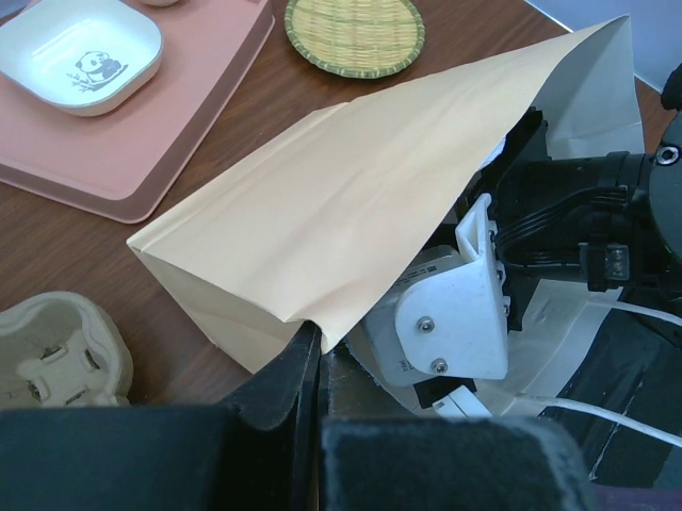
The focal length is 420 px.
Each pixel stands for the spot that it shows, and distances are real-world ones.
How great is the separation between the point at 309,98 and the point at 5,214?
0.339m

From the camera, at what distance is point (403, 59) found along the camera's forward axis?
1.694ft

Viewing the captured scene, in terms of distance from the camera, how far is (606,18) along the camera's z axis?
61.8 cm

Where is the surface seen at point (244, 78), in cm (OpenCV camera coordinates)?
(-12.5, -21.8, 49.8)

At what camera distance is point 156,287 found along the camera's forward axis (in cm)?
39.2

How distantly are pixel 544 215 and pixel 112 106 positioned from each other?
17.08 inches

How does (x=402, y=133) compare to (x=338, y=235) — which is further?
(x=402, y=133)

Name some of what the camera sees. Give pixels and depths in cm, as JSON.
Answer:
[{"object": "brown paper bag", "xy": [352, 202], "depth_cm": 16.1}]

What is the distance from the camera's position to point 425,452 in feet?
0.104

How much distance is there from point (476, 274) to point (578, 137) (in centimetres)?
15.3

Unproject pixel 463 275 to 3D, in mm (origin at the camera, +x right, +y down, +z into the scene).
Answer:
(36, 5, 132)

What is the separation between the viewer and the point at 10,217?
400 mm

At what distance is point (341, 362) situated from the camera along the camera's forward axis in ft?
0.334

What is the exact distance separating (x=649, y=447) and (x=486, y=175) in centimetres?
37.4

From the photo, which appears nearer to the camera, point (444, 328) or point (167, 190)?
point (444, 328)

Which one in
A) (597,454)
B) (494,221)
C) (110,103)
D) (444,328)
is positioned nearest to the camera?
(444,328)

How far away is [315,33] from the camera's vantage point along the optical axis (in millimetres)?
523

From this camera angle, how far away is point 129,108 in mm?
444
